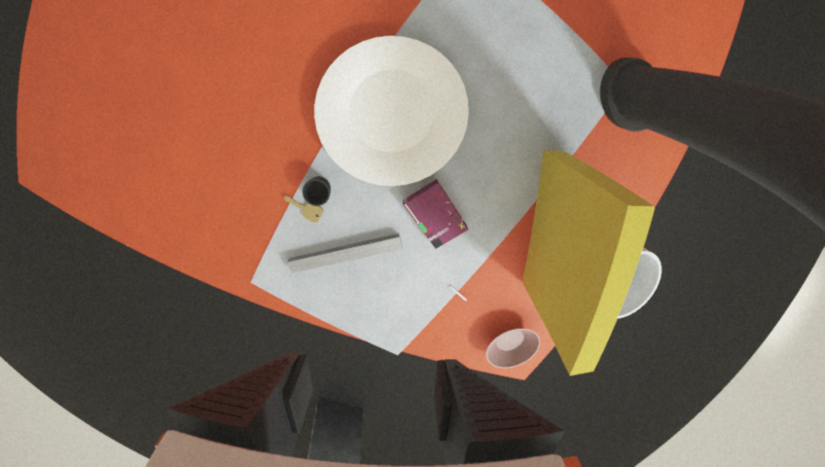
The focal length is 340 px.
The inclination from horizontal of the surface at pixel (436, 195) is 0°.
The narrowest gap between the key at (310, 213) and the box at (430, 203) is 9.2 cm.
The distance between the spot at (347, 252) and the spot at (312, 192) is 8.2 cm.
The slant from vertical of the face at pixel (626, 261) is 90°.
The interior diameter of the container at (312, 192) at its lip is 2.7 cm.
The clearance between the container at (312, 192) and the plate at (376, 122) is 2.4 cm.
